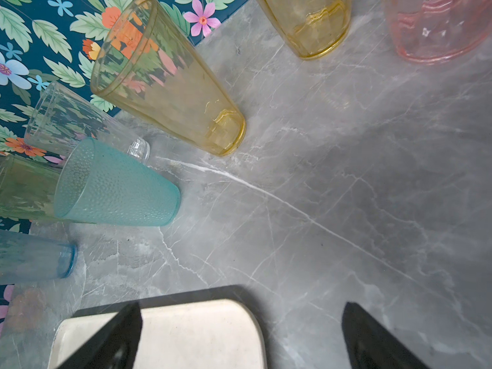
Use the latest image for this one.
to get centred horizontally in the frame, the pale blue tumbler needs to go right.
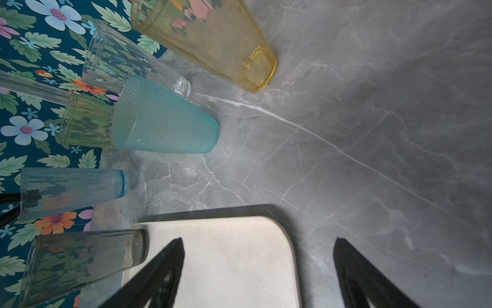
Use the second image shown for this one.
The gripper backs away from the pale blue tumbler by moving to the right.
